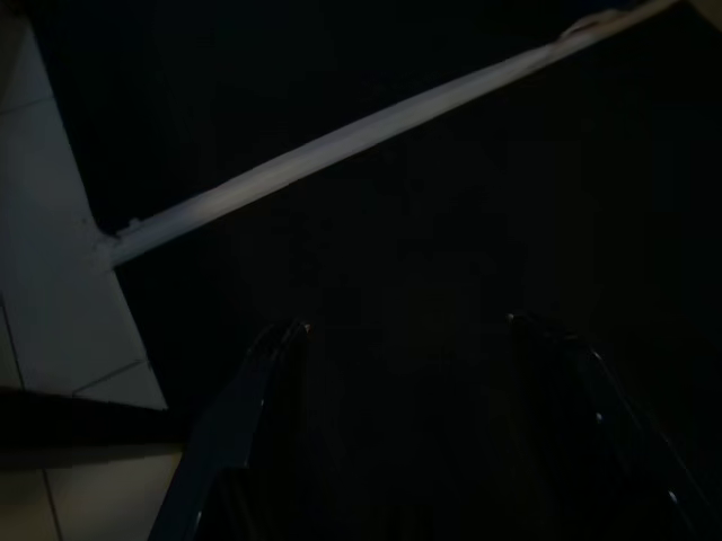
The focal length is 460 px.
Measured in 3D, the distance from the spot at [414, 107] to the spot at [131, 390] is 71.6 cm.
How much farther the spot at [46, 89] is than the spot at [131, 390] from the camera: 18.0 cm.
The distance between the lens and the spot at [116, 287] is 74.2 cm.
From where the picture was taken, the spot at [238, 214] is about 79.8 cm away.
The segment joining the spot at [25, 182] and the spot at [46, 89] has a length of 20.3 cm.
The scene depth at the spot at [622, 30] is 102.6 cm.
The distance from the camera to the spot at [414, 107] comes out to 91.6 cm.
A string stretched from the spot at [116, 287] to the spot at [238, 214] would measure 22.9 cm.
